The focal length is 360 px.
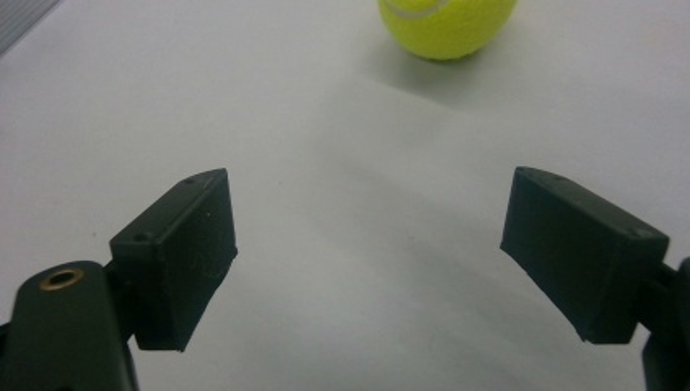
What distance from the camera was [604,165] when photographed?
0.481 ft

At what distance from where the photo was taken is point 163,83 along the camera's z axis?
23.8 cm

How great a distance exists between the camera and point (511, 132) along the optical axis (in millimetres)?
163

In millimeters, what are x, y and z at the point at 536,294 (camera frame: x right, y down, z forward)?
(73, 38, 133)

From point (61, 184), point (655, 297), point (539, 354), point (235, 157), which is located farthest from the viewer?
point (61, 184)

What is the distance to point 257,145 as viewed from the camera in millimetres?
196

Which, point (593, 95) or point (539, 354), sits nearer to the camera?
point (539, 354)

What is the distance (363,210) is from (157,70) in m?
0.187

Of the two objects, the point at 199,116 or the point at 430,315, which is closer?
the point at 430,315

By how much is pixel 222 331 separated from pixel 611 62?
218 mm

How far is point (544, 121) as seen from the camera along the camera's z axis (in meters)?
0.161

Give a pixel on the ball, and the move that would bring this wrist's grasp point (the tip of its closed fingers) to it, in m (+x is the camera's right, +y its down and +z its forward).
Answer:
(446, 25), offset (0.034, -0.078, 0.037)

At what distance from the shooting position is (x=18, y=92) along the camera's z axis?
27.7cm

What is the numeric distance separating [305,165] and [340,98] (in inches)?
1.73

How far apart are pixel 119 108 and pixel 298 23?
134 mm

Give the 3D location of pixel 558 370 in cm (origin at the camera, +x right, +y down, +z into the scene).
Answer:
(7.5, 6.1, 12.2)

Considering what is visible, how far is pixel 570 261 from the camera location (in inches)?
3.05

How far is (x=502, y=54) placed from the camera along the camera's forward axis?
0.182 m
